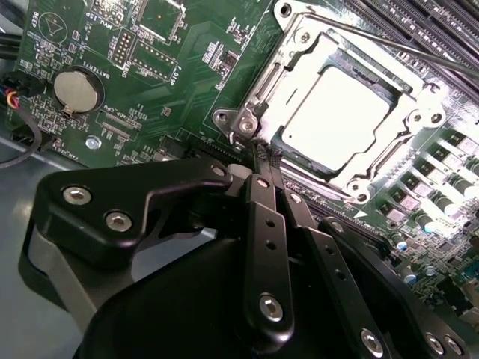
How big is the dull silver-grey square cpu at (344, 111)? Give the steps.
Real size ≈ 4.2 cm
Endpoints: (311, 158), (363, 85)
Apparent size = √((363 - 311)² + (158 - 85)²) = 90 px
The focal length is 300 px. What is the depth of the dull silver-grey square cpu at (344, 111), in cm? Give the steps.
Depth = focal length × real size / apparent size = 300 × 4.2 / 90 = 14.0 cm
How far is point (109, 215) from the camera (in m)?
0.073
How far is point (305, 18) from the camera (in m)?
0.125
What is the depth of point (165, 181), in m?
0.094
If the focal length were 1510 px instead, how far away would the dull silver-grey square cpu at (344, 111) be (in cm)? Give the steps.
Depth = focal length × real size / apparent size = 1510 × 4.2 / 90 = 70.5 cm
